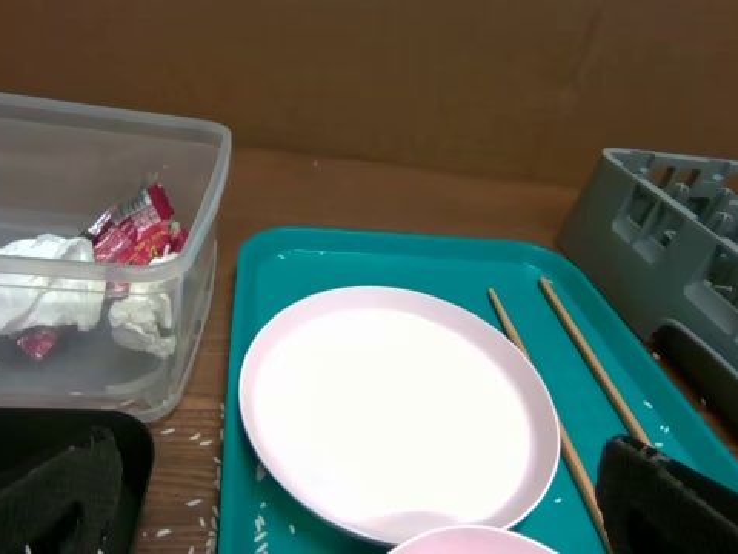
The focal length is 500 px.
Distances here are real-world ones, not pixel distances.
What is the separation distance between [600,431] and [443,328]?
120mm

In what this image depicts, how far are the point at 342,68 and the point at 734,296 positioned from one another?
0.426 m

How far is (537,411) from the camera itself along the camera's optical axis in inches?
11.99

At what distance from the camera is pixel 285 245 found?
0.420 metres

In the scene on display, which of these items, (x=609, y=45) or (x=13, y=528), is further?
(x=609, y=45)

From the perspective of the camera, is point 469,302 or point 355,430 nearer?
point 355,430

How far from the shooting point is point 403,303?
0.365 metres

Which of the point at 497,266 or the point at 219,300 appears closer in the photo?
the point at 219,300

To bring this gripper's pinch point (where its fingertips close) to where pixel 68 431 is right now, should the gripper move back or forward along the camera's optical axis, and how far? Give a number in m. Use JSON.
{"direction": "forward", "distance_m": 0.126}

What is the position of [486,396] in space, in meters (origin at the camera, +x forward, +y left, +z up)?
(0.324, -0.076, -0.077)

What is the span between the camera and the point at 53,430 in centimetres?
21.9

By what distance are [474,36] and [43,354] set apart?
508 mm

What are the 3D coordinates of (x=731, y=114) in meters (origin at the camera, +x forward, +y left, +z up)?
(0.633, -0.458, 0.205)

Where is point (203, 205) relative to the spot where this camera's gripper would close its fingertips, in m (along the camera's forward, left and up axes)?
(0.170, 0.086, 0.072)

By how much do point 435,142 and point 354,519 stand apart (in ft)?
1.558

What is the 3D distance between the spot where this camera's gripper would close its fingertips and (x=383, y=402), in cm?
21.6

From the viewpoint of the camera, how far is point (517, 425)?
30.4cm

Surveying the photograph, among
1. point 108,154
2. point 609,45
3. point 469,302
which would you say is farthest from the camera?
point 609,45

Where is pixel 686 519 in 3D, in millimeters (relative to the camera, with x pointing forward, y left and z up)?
(71, -45, -35)

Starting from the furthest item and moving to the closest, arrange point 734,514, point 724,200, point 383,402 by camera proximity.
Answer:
point 724,200
point 383,402
point 734,514

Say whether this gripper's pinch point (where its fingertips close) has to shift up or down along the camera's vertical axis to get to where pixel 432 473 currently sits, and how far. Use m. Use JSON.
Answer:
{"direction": "down", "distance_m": 0.073}

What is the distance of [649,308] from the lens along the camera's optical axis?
0.411 metres

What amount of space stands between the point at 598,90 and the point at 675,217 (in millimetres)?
265

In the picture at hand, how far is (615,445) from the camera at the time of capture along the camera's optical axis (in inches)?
3.58

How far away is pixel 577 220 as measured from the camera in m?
0.504

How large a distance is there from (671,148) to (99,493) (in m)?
0.747

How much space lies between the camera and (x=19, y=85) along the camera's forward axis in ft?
1.742
